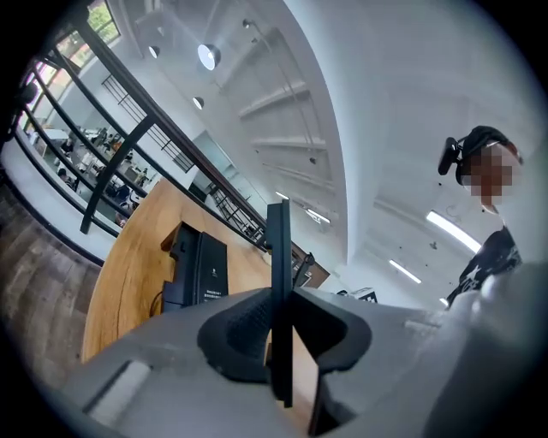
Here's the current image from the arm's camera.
Measured from the camera, is the spot at pixel <329, 123> farther than the spot at pixel <354, 192>? (Y/N) -> N
what depth is the spot at pixel <348, 219> at
Report lengths in feet. Roughly is fine. -> 7 feet
what is distance of the spot at pixel <381, 174> to the camera
Report lengths in feet. Roughly is fine. -> 7 feet
I want to know how far the spot at pixel <366, 140> is from the camera. Report lengths in feet. Roughly is fine. -> 4 feet
What is the depth value of the spot at pixel <186, 117>? Report lengths in feet. Roughly is fine. -> 10 feet
What is the direct line distance between the spot at pixel <186, 117> and the spot at pixel <381, 174>? Report lengths in feet. Roughly is fine. -> 19 feet
